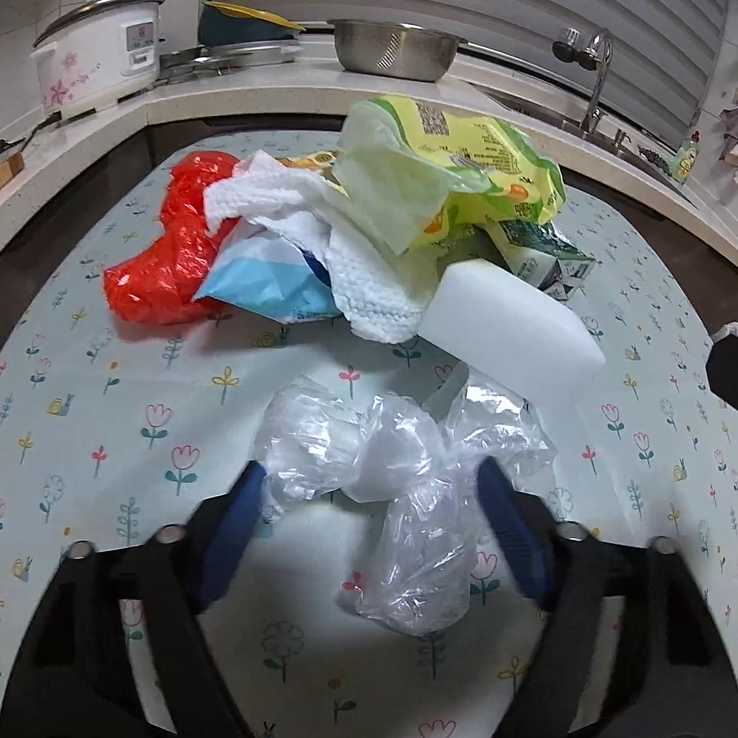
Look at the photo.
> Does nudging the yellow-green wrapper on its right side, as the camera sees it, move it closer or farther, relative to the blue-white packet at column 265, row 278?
closer
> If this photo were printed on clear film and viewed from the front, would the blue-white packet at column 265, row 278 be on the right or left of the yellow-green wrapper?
left
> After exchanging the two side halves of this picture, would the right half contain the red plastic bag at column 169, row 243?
yes
